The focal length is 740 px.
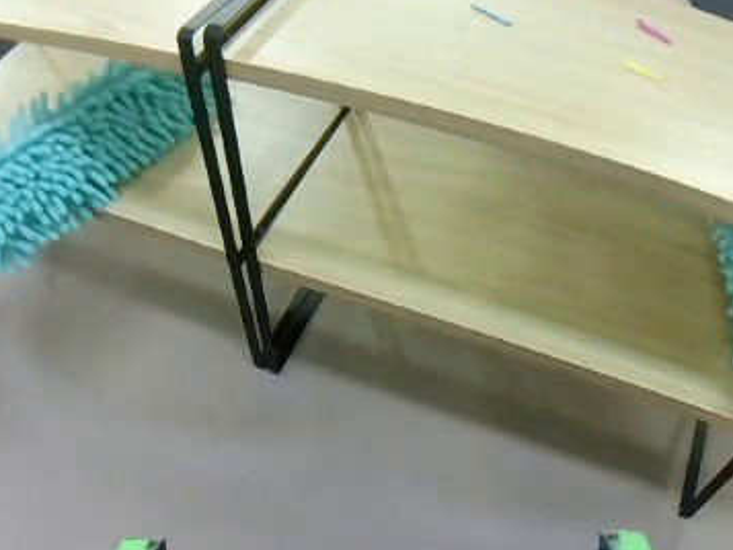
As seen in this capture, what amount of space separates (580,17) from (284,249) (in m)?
0.271

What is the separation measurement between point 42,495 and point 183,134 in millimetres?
348

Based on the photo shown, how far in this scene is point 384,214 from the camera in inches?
22.81

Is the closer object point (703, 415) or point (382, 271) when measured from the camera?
point (703, 415)

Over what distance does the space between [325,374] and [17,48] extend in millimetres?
508

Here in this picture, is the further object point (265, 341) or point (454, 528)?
point (265, 341)

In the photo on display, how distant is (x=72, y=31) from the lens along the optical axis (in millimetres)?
443

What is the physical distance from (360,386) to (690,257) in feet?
1.014

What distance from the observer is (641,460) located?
0.614m

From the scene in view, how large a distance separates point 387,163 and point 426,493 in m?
0.278

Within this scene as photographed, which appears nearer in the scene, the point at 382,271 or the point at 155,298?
the point at 382,271

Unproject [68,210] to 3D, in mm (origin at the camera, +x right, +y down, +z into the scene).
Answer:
(-235, -55, 558)

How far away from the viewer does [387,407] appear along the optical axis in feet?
2.136

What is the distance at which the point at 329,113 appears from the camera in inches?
26.08

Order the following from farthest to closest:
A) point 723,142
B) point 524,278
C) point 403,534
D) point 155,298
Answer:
point 155,298 > point 403,534 > point 524,278 > point 723,142

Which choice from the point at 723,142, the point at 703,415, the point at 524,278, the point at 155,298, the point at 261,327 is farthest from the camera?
the point at 155,298

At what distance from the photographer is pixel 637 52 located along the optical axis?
41.9cm

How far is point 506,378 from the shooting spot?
0.667 meters

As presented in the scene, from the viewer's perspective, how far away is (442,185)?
0.600m

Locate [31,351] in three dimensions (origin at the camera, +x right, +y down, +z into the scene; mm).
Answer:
(-337, 72, 693)

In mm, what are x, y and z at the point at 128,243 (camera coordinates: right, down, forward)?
(-257, -38, 776)

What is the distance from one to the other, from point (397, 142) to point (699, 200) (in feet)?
1.068

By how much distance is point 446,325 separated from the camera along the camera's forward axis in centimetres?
51.8
